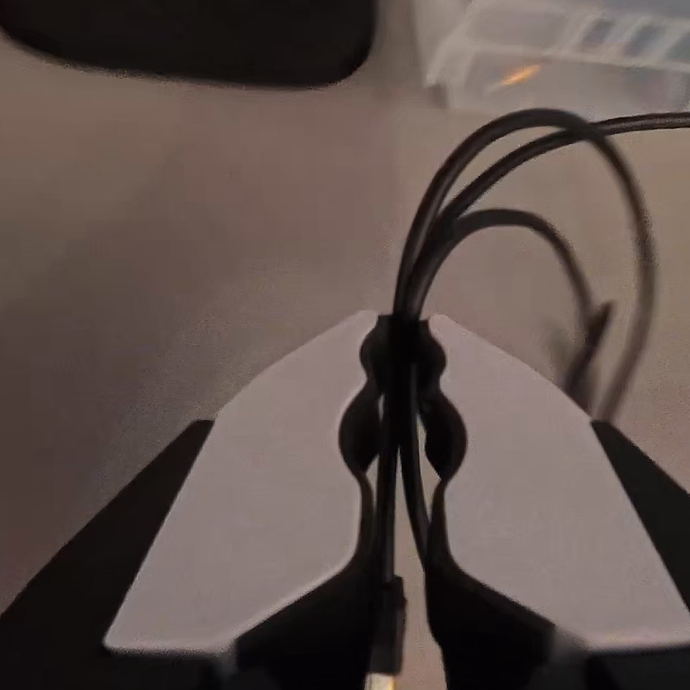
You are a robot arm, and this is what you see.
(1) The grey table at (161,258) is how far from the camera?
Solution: Around 27.7 centimeters.
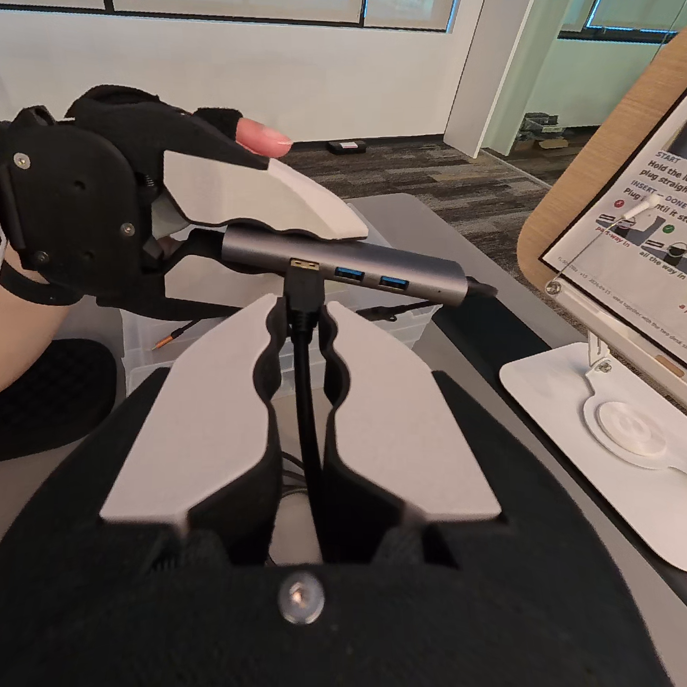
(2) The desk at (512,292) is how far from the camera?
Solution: Around 59.7 centimeters.
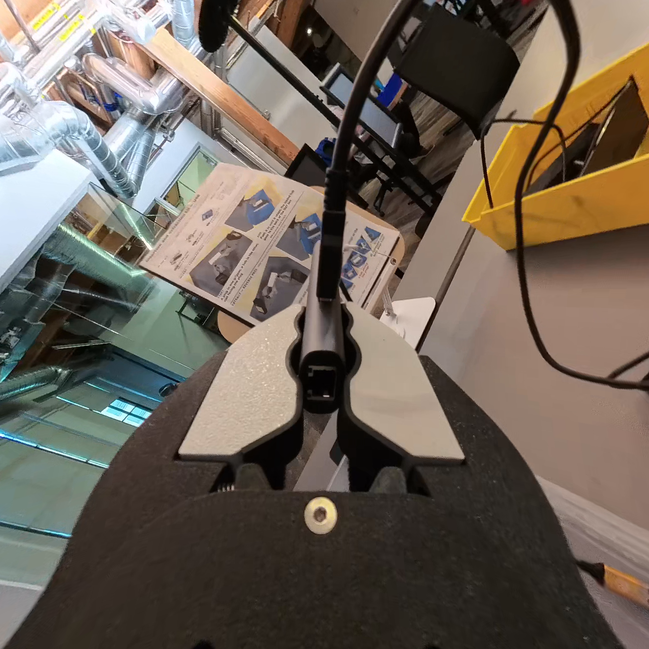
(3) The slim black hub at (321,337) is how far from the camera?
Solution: Around 8.8 centimeters.
